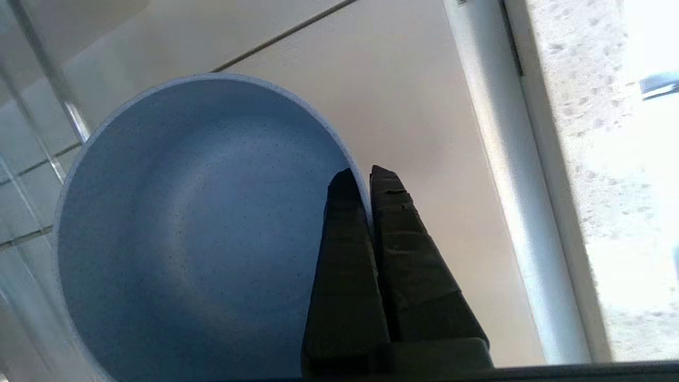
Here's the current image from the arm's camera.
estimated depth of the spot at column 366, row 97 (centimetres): 22.9
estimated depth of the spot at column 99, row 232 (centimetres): 14.3
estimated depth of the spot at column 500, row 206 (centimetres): 22.6
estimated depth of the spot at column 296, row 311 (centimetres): 17.1
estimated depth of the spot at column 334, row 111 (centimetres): 23.5
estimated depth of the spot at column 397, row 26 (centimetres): 21.0
